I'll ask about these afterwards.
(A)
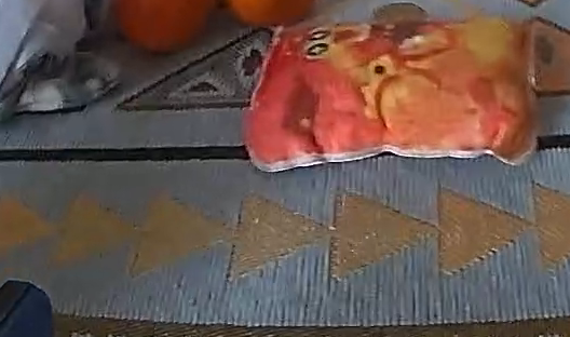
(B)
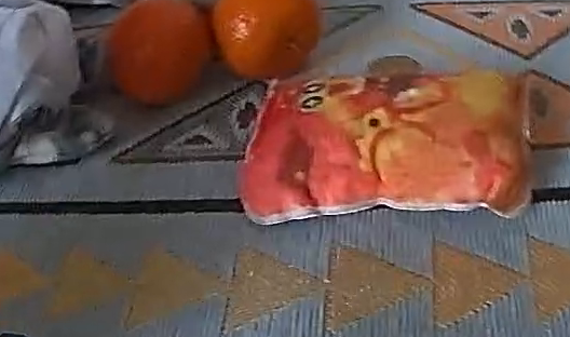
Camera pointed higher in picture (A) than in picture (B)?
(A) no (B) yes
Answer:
(A) no
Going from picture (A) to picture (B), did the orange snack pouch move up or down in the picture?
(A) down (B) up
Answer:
(A) down
